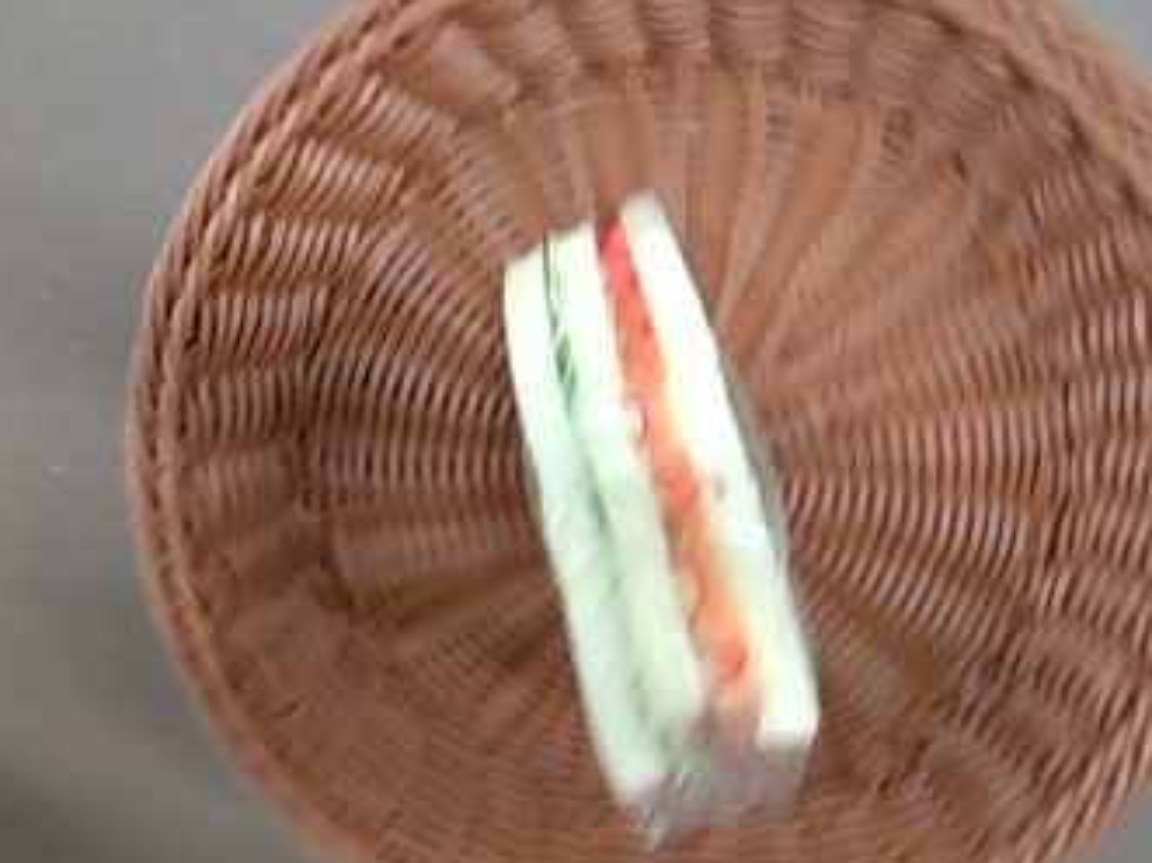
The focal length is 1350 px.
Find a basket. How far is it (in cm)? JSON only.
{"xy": [972, 269], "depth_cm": 36.5}
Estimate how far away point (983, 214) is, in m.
0.362
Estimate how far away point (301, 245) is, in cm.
36.1
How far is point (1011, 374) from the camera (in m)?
0.370
